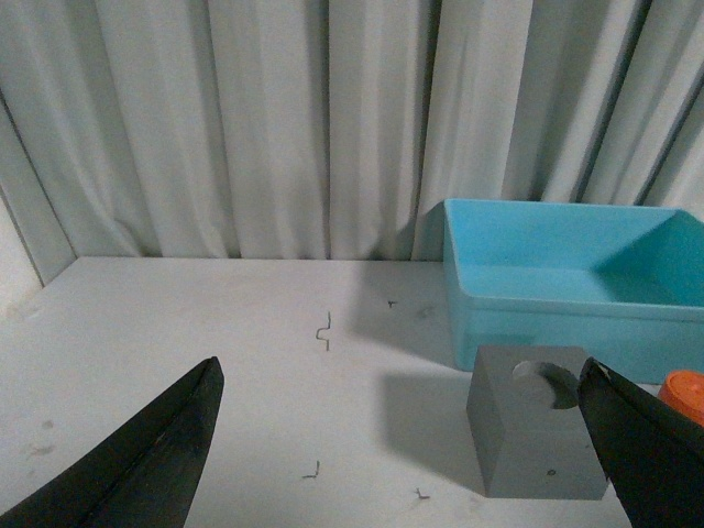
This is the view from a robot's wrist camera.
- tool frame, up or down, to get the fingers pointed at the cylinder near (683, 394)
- In the gripper's frame, the vertical direction toward the cylinder near (683, 394) is down.
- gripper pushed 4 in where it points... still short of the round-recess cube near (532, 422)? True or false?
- true
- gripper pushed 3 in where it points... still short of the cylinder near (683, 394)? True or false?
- true
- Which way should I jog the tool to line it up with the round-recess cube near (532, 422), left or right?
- That's right.
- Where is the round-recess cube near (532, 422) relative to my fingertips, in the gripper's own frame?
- It's 118 mm right, 176 mm down and 134 mm forward in the gripper's frame.
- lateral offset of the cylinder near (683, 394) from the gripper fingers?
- For the cylinder near (683, 394): 242 mm right.
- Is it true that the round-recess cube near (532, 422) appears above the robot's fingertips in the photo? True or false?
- False.
